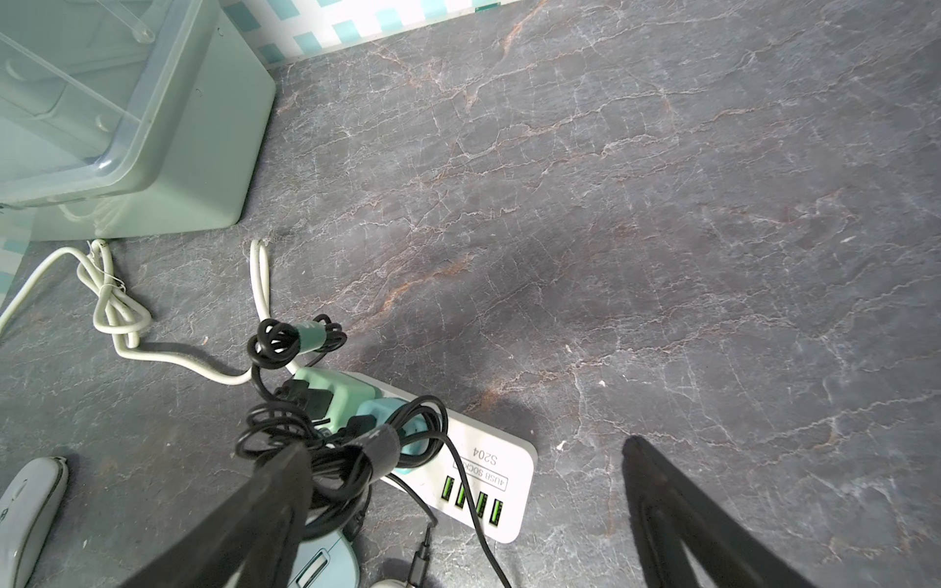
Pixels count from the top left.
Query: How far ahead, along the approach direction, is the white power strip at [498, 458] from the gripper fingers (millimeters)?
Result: approx. 74 mm
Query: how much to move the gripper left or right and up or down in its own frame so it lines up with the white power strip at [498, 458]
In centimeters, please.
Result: right by 2.1 cm, then down by 9.1 cm
